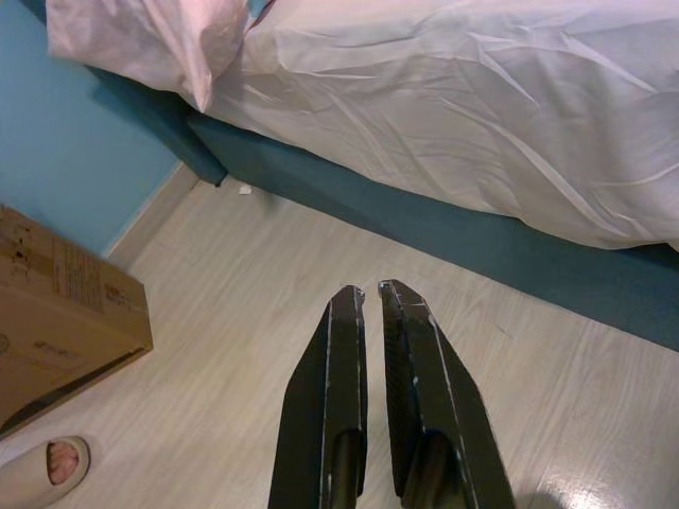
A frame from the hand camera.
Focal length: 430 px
> Distance from camera: which is greater, the point at 479,400 or the point at 267,346?
The point at 267,346
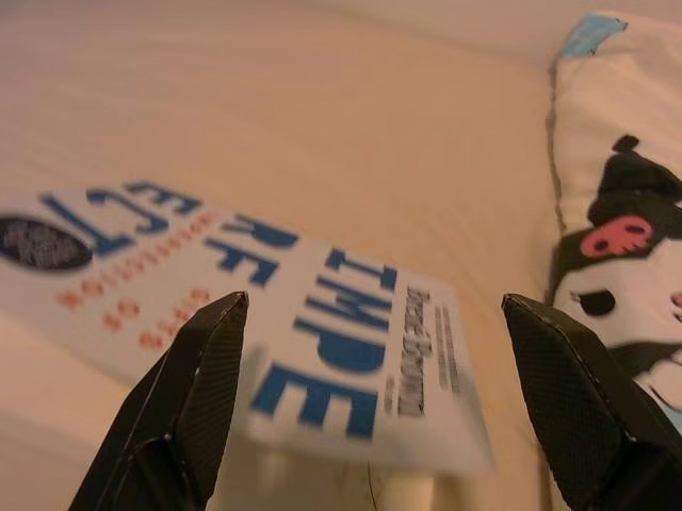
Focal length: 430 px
> Distance from camera: which is greater, the point at 286,195 or the point at 634,404?
The point at 286,195
